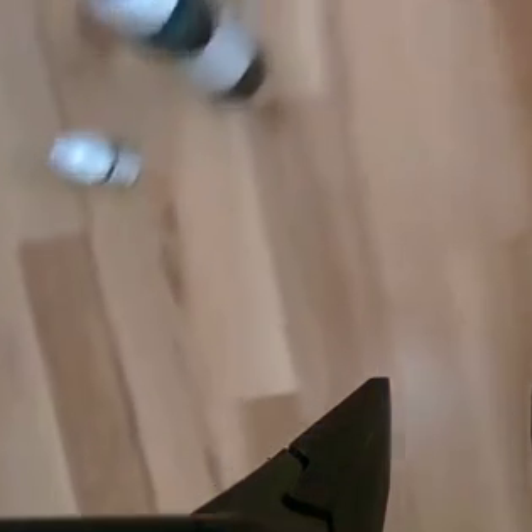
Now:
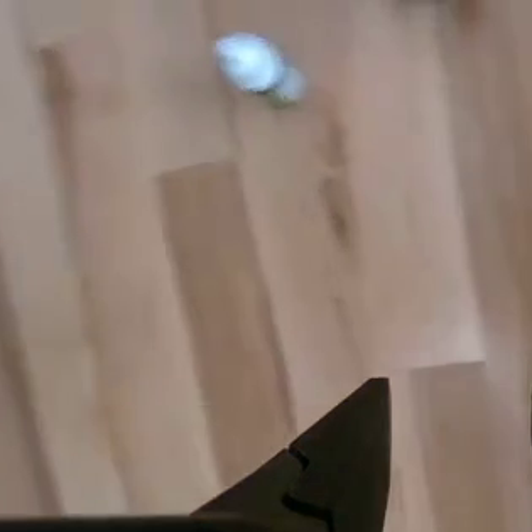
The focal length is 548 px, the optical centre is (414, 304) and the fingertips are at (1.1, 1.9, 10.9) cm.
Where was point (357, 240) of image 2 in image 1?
[189, 296]
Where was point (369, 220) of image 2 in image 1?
[197, 279]
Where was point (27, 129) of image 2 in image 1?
out of view
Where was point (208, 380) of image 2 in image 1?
[66, 419]
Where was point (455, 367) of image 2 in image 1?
[275, 399]
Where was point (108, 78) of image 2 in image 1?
out of view
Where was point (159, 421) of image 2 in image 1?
[22, 457]
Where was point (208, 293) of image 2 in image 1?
[65, 342]
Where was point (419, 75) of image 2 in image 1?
[235, 161]
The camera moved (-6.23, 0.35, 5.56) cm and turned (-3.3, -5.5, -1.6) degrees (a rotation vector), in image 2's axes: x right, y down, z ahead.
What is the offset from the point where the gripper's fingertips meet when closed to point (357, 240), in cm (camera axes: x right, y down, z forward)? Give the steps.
Same point in image 1: (189, 296)
Lens distortion: small
With the camera's turn undone = (189, 296) rotated by (3.3, 5.5, 1.6) degrees = (249, 260)
Shift in x = 249 - 357 = -108 px
Pixels from centre = 249 - 414 = -165 px
Depth = (focal length × move right - pixels from centre × move ahead) / shift = (548 × (-6.23) - (-165) × 5.56) / (-108) = (-3414.04 - (-917.4)) / (-108) = -2496.64 / (-108) = 23.1 cm
Right of the camera = (x - centre x) × depth / focal length = (357 - 414) × 23.1 / 548 = -2.4 cm
Down from the camera = (y - centre y) × depth / focal length = (240 - 304) × 23.1 / 548 = -2.7 cm
Offset = (right, down, depth) - fingertips = (-2.4, -2.7, 23.1) - (1.1, 1.9, 10.9) = (-3.5, -4.6, 12.2) cm
Would the fingertips close on that exact spot? no
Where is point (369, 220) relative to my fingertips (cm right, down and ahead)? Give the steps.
Same point in image 1: (197, 279)
Lens distortion: small
With the camera's turn undone = (197, 279) rotated by (3.3, 5.5, 1.6) degrees = (256, 243)
Shift in x = 256 - 369 = -113 px
Pixels from centre = 256 - 414 = -158 px
Depth = (focal length × move right - pixels from centre × move ahead) / shift = (548 × (-6.23) - (-158) × 5.56) / (-113) = (-3414.04 - (-878.48)) / (-113) = -2535.56 / (-113) = 22.4 cm
Right of the camera = (x - centre x) × depth / focal length = (369 - 414) × 22.4 / 548 = -1.8 cm
Down from the camera = (y - centre y) × depth / focal length = (220 - 304) × 22.4 / 548 = -3.4 cm
Offset = (right, down, depth) - fingertips = (-1.8, -3.4, 22.4) - (1.1, 1.9, 10.9) = (-2.9, -5.3, 11.5) cm
Would the fingertips close on that exact spot? no
